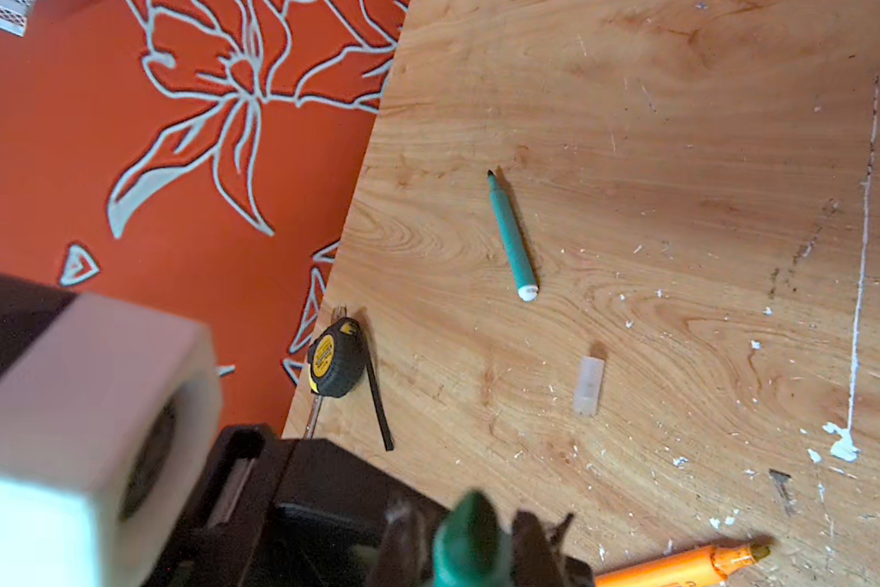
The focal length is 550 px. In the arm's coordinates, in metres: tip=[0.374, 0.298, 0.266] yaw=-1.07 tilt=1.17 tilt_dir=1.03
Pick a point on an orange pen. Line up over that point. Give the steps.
Orange pen: pixel (694, 569)
Going straight down, the gripper lands at: (459, 542)
Offset right in the image ≈ -0.090 m (measured in the arm's xy plane; from this camera angle, the point appears right of the landing spot)
Offset up in the image ≈ -0.021 m
Image right, in the arm's axes = (cos(yaw), sin(yaw)) = (cos(-1.07), sin(-1.07)) = (0.480, -0.877)
Image up, in the arm's axes = (-sin(yaw), cos(yaw)) = (0.877, 0.480)
Move = offset right * image right + offset up * image up = -0.090 * (0.480, -0.877) + (-0.021) * (0.877, 0.480) = (-0.062, 0.069) m
New position = tip + move = (0.374, 0.298) + (-0.062, 0.069) = (0.312, 0.367) m
Length of the move = sqrt((-0.062)^2 + 0.069^2) = 0.093 m
Lined up before the move (within 0.02 m)? 0.093 >= 0.02, so no
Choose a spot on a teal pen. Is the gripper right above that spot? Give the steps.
Teal pen: pixel (496, 192)
Going straight down, the gripper lands at: (459, 542)
Offset right in the image ≈ -0.215 m (measured in the arm's xy plane; from this camera angle, the point appears right of the landing spot)
Offset up in the image ≈ 0.238 m
Image right, in the arm's axes = (cos(yaw), sin(yaw)) = (cos(-1.07), sin(-1.07)) = (0.480, -0.877)
Image up, in the arm's axes = (-sin(yaw), cos(yaw)) = (0.877, 0.480)
Move = offset right * image right + offset up * image up = -0.215 * (0.480, -0.877) + 0.238 * (0.877, 0.480) = (0.106, 0.303) m
New position = tip + move = (0.374, 0.298) + (0.106, 0.303) = (0.480, 0.601) m
Length of the move = sqrt(0.106^2 + 0.303^2) = 0.321 m
Lined up (within 0.02 m)? 0.321 >= 0.02, so no
